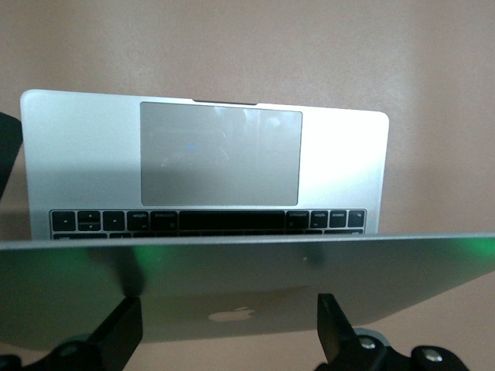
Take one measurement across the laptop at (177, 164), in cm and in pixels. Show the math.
True size ~ 30.2 cm
Endpoints: (26, 164), (384, 164)
Size in pixels = 384 - 26 = 358 px
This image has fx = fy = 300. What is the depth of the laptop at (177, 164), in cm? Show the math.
Depth = focal length * true size / size in pixels = 300 * 30.2 / 358 = 25.3 cm
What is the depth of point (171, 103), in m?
0.24
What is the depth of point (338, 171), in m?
0.28
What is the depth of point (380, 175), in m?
0.28
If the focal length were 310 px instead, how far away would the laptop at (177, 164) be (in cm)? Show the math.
Depth = focal length * true size / size in pixels = 310 * 30.2 / 358 = 26.2 cm
